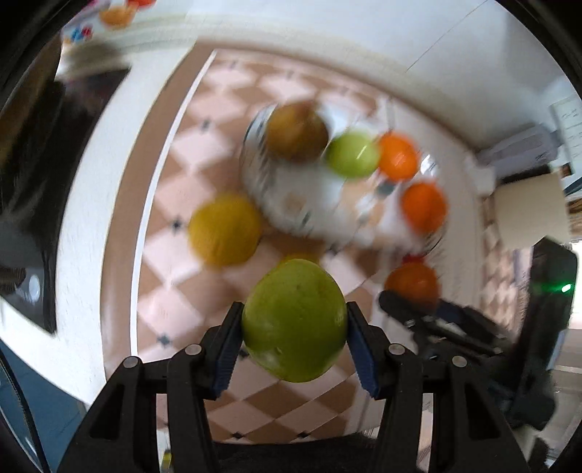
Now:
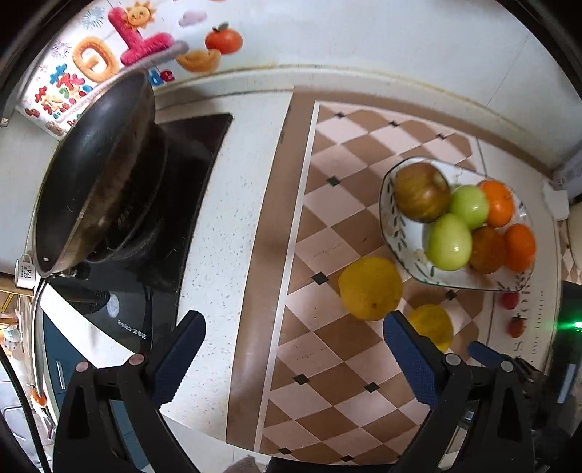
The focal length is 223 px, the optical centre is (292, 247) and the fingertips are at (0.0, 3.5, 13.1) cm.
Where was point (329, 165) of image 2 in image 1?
[206, 110]
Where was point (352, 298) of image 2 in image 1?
[198, 242]
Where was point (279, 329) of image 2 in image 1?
[137, 283]
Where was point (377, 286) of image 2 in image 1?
[224, 229]
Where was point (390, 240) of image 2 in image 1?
[255, 180]
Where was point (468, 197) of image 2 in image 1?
[355, 144]
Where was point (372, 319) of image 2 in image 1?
[228, 267]
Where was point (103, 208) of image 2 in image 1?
out of view
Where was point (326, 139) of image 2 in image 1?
[212, 86]
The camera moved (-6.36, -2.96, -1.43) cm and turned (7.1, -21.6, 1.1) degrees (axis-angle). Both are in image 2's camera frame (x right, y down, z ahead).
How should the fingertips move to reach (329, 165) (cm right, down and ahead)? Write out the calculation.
Same point in image 1: (206, 110)
Lens distortion: too large to triangulate
Estimated depth ≈ 27.3 cm
Right of the camera ≈ 4.7 cm
Down from the camera ≈ -10.6 cm
Offset = (right, down, depth) - fingertips = (4.7, -10.6, 27.3) - (0.0, 3.5, 13.1) = (4.7, -14.1, 14.2) cm
Is that point where the fingertips would close? no
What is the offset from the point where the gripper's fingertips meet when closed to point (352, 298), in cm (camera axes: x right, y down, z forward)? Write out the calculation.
Same point in image 1: (198, 242)
Lens distortion: too large to triangulate
Estimated depth ≈ 19.3 cm
Right of the camera ≈ 5.4 cm
Down from the camera ≈ 4.7 cm
Offset = (right, down, depth) - fingertips = (5.4, 4.7, 19.3) - (0.0, 3.5, 13.1) = (5.4, 1.2, 6.2) cm
Is that point where the fingertips would close? no
